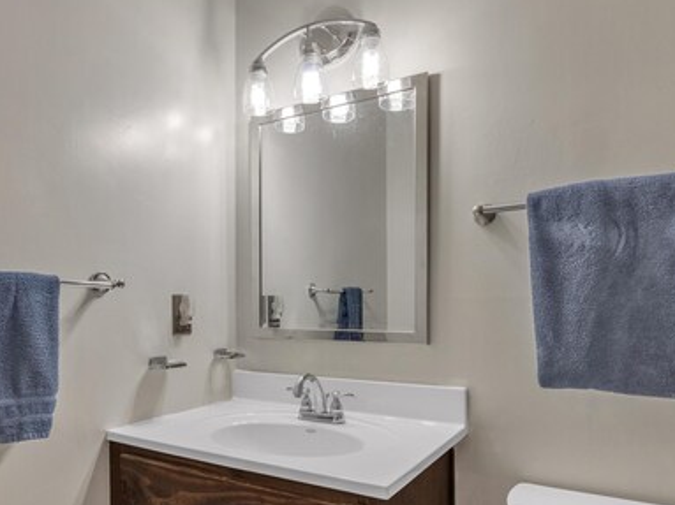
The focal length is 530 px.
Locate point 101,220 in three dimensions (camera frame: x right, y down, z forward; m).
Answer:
(-0.63, -0.08, 1.37)

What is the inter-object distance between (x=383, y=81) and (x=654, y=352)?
984mm

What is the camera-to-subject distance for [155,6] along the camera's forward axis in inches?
63.1

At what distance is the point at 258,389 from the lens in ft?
5.75

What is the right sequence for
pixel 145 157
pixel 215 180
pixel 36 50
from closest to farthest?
pixel 36 50 → pixel 145 157 → pixel 215 180

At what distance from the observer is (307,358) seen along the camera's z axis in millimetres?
1703

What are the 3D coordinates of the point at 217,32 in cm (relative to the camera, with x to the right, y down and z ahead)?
(-42, -74, 185)

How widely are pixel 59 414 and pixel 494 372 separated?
1.12 m

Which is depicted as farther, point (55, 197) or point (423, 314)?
point (423, 314)

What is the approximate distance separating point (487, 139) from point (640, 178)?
1.37 feet

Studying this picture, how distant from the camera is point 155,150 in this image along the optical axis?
5.11ft

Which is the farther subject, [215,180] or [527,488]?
[215,180]

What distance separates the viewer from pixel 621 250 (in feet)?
3.89

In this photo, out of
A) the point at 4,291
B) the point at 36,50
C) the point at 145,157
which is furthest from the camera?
the point at 145,157

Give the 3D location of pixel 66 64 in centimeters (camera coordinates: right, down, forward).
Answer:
(-69, -47, 132)

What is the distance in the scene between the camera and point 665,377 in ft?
3.66

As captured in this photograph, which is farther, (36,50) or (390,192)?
(390,192)

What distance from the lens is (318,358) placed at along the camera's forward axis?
5.53ft

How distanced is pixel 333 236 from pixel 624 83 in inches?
32.4

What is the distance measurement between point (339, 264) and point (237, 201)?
46 cm

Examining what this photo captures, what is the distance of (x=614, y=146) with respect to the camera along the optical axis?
137cm

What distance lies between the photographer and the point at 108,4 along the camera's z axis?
1447mm

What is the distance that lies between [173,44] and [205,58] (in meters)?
0.15
